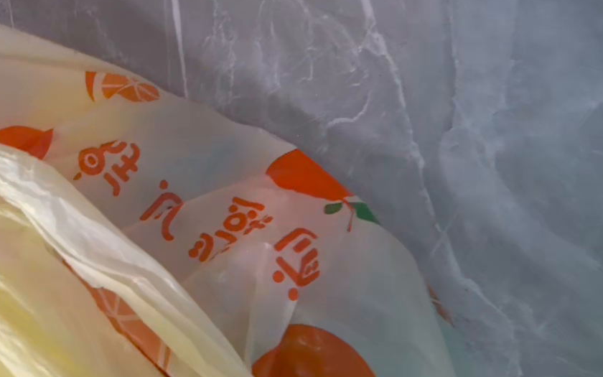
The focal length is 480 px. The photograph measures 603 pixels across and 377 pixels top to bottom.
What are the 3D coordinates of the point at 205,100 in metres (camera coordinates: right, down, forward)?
(-0.066, -0.054, 0.318)

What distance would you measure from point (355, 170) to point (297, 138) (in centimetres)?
4.1

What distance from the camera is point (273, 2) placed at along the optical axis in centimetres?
34.0

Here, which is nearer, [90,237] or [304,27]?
[90,237]

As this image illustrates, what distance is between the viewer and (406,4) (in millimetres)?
348

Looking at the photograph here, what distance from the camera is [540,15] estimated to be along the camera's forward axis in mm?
354

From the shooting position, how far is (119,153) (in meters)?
0.216

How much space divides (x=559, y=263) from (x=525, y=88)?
0.334ft

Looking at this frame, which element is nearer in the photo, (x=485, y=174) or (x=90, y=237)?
(x=90, y=237)

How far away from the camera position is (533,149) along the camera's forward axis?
1.085 feet

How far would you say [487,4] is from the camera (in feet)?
1.158

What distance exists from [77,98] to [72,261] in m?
0.105

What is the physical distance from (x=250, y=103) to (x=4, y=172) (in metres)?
0.195

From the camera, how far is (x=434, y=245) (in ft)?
1.015

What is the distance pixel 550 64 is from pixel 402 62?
3.49 inches

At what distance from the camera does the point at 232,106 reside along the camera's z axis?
31.9cm

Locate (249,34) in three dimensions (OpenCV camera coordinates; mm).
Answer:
(-38, -97, 332)

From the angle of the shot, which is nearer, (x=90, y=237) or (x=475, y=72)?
(x=90, y=237)

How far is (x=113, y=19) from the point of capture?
32.6 cm

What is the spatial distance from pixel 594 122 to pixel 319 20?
6.92 inches

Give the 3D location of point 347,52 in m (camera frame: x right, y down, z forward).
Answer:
(0.026, -0.083, 0.336)
